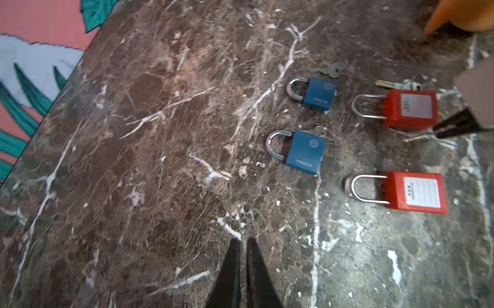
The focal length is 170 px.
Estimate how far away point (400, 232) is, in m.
0.193
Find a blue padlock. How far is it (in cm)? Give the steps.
Position in the image: (321, 92)
Opposite edges: (307, 105), (315, 78)
Apparent size = sqrt((315 - 307)^2 + (105 - 78)^2) = 28 px
Real size ≈ 3.7 cm
Distance from the camera = focal length * real size / apparent size = 170 * 3.7 / 28 = 22.5 cm
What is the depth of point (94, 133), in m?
0.290
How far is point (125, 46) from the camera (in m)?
0.323
